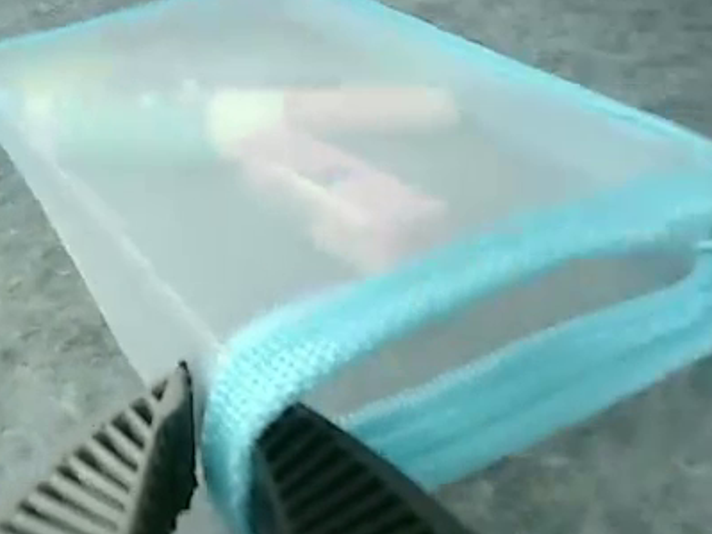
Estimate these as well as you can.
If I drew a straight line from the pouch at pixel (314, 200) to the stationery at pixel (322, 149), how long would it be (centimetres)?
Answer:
approx 2.0 centimetres
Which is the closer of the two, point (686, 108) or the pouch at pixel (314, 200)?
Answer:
The pouch at pixel (314, 200), I think.
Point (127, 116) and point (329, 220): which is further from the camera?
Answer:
Point (127, 116).
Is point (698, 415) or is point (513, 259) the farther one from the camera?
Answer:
The farther one is point (698, 415).
